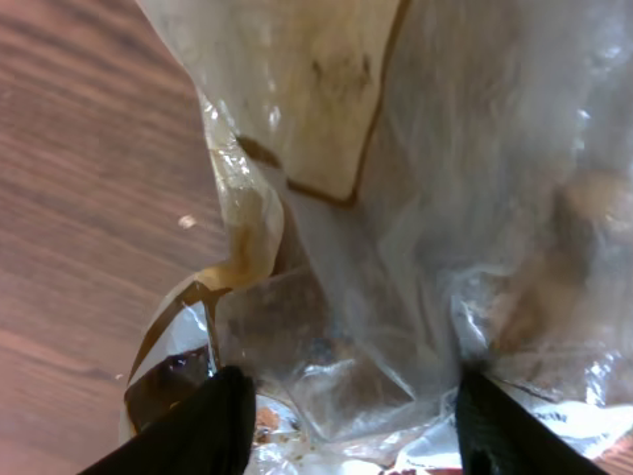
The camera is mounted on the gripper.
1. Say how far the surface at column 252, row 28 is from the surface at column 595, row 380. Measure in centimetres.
11.8 cm
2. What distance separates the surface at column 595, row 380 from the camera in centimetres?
10.4 cm
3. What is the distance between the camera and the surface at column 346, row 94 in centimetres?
9.0 cm
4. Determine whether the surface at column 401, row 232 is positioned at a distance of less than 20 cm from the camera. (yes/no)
yes
